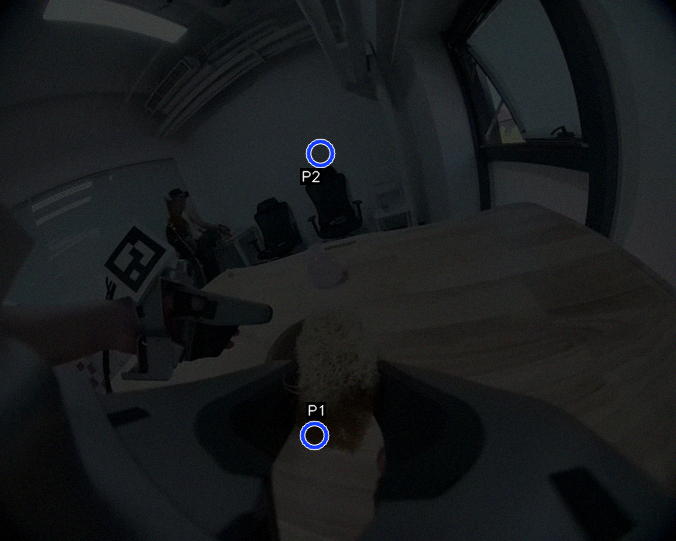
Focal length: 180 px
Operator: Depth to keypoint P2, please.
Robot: 2135mm
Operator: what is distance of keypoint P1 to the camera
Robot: 75mm
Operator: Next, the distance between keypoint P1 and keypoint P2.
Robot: 2606mm
